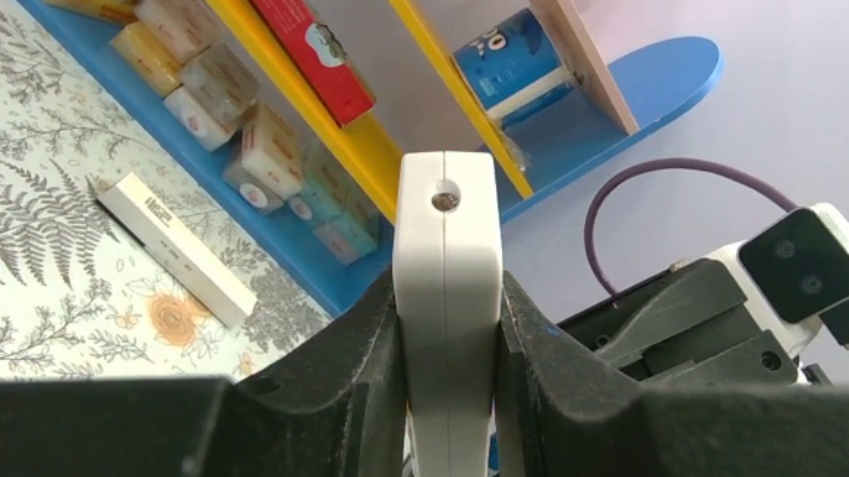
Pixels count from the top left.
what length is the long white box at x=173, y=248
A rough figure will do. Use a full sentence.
The object referred to as the long white box at x=173, y=248 is roughly 151 mm long.

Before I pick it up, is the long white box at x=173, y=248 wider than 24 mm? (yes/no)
Yes.

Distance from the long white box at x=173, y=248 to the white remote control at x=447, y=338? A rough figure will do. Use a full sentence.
Measured point to point, the white remote control at x=447, y=338 and the long white box at x=173, y=248 are 420 mm apart.

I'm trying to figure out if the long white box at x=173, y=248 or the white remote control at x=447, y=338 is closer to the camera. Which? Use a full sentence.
Between the long white box at x=173, y=248 and the white remote control at x=447, y=338, the one more in the foreground is the white remote control.

